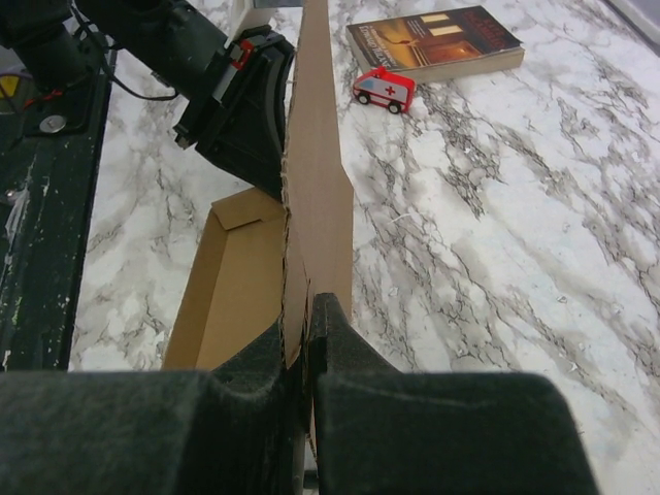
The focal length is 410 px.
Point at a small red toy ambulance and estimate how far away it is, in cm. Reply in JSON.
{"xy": [384, 88], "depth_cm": 45.6}
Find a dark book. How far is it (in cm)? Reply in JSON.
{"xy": [431, 46], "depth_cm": 50.9}
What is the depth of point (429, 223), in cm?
39.1
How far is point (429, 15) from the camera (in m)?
0.555
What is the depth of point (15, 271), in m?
0.372
